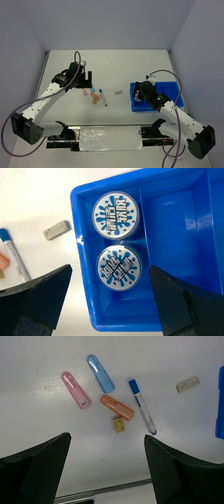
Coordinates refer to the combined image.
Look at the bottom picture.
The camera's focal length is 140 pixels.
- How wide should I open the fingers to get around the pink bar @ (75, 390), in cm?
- 2.5 centimetres
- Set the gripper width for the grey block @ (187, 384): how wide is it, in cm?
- 2.2 centimetres
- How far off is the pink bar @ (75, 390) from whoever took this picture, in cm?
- 28.8 centimetres
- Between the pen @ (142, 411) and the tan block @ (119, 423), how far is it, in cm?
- 6.3 centimetres
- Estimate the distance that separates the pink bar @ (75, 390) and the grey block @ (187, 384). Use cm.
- 26.1 centimetres
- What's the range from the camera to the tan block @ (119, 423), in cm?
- 31.9 centimetres
